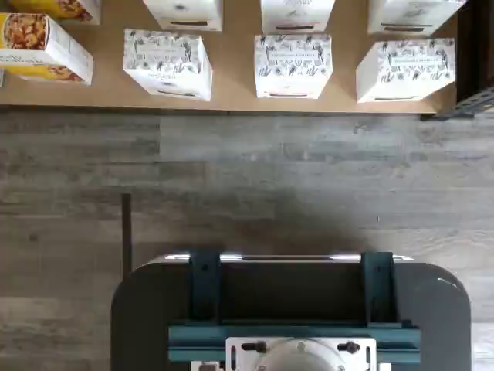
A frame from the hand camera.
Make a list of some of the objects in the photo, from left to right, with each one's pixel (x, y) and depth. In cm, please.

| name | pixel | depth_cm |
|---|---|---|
| yellow cereal box | [33, 46] | 72.7 |
| white floral box | [164, 63] | 73.8 |
| white floral box | [292, 66] | 73.6 |
| white floral box | [407, 70] | 72.7 |

